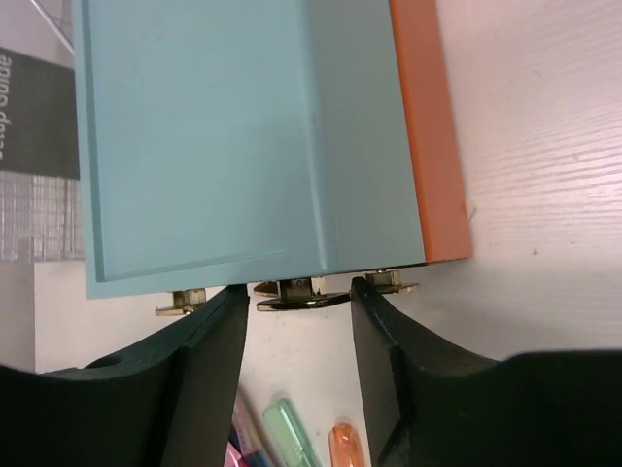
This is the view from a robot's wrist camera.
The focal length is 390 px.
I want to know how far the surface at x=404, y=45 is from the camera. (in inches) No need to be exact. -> Approximately 7 inches
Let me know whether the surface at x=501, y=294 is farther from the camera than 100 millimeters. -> Yes
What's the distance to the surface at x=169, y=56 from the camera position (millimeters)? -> Approximately 164 millimeters
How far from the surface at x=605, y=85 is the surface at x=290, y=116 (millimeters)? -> Approximately 170 millimeters
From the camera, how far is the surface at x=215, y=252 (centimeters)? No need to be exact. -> Approximately 14 centimeters
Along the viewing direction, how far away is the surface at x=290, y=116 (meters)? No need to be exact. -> Approximately 0.12 meters
